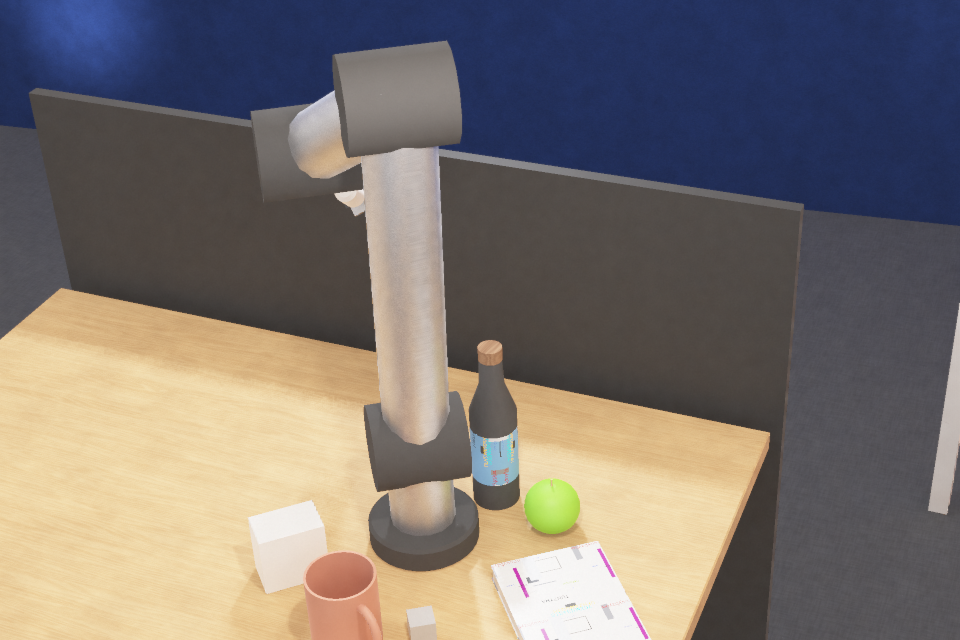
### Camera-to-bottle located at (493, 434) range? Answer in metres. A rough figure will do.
About 1.9 m from the camera.

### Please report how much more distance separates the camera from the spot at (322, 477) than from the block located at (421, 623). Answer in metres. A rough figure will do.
About 0.3 m further away.

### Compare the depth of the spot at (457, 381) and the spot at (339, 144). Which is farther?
The spot at (457, 381) is deeper.

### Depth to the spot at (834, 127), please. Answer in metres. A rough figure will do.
That's 4.1 m.

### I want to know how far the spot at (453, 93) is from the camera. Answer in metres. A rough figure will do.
That's 1.5 m.

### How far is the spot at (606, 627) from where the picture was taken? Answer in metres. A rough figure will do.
Looks like 1.7 m.

